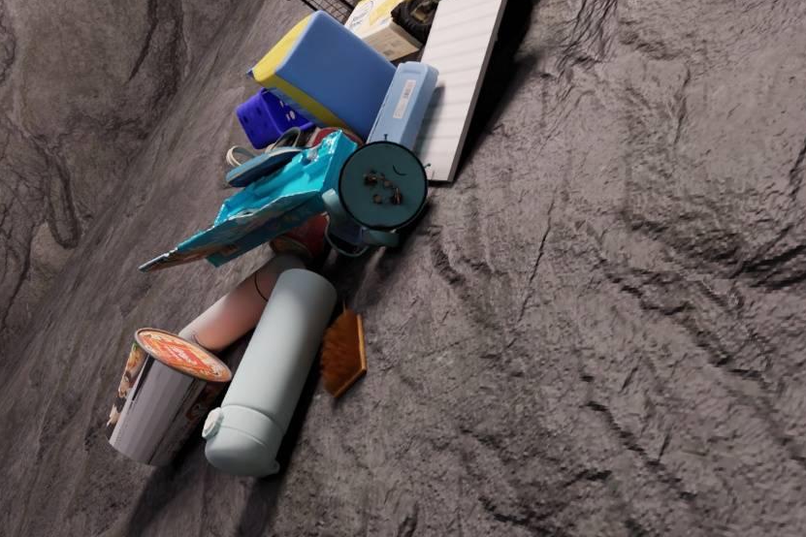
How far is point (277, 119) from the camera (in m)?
1.364
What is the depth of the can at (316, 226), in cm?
106.4
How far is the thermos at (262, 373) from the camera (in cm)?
85.5
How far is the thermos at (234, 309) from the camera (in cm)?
107.0
